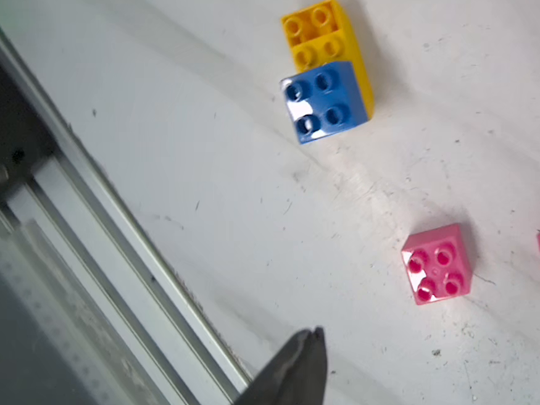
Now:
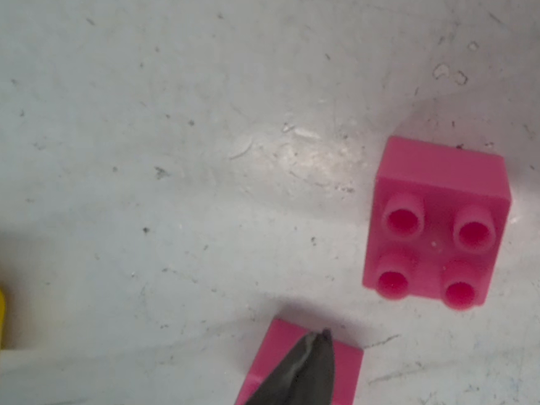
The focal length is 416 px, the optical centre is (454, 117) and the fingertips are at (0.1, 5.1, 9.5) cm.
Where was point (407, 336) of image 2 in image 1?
[495, 288]
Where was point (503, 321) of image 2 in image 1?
out of view
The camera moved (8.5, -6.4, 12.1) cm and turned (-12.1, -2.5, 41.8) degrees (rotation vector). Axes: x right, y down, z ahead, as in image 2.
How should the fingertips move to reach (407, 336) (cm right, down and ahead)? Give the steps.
In image 1: (495, 288)
Lens distortion: small
Corrected for the turn = (495, 288) rotated by (12.1, 2.5, -41.8) degrees = (579, 128)
Parallax in y = 128 − 336 = -208 px
Pixels from centre = 128 − 117 = 11 px
Depth = (focal length × move down − pixels from centre × move ahead) / parallax = (416 × (-6.4) − 11 × 12.1) / (-208) = (-2662.4 − 133.1) / (-208) = -2795.5 / (-208) = 13.4 cm
Right of the camera ≈ -1.5 cm
Down from the camera ≈ 6.6 cm
From the fingertips = (right, down, depth) − fingertips = (-1.5, 6.6, 13.4) − (0.1, 5.1, 9.5) = (-1.6, 1.5, 3.9) cm
If I closed now, would that point be between the fingertips? no
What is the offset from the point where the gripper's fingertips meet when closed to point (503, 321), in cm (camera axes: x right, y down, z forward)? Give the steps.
In image 1: out of view, so can't triangulate
Depth ≈ 13.3 cm
Right of the camera ≈ 1.6 cm
Down from the camera ≈ 6.1 cm
From the fingertips = (right, down, depth) − fingertips = (1.6, 6.1, 13.3) − (0.1, 5.1, 9.5) = (1.5, 1.0, 3.8) cm
If I closed now, would that point be between the fingertips? no
